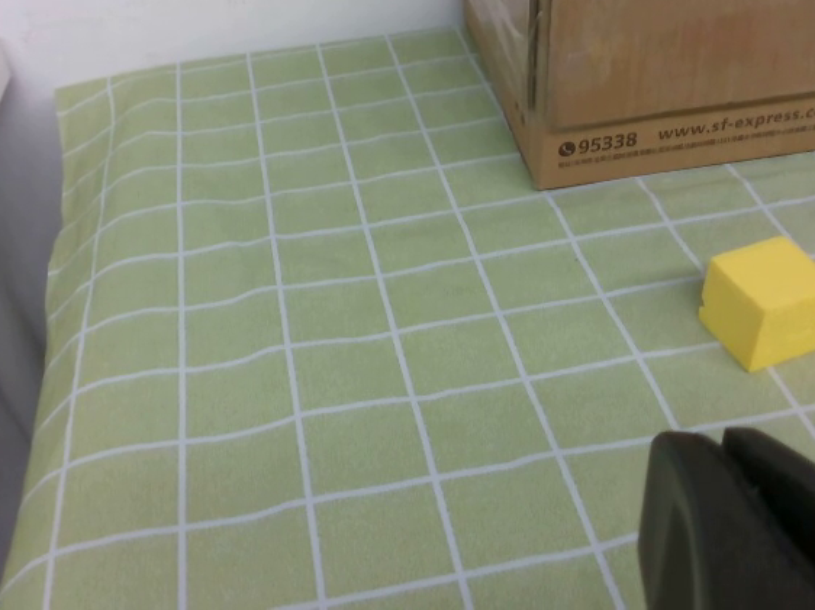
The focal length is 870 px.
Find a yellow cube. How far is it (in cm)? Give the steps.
Position in the image: (769, 297)
Opposite edges: (750, 246), (788, 358)
Span in the image = sqrt((788 - 750)^2 + (358 - 246)^2) = 118 px
Physical span ≈ 4.8 cm
Depth = focal length * physical span / span in the image = 870 * 4.8 / 118 = 35.4 cm
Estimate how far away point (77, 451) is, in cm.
35.8
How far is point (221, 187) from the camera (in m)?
0.49
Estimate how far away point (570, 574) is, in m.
0.30
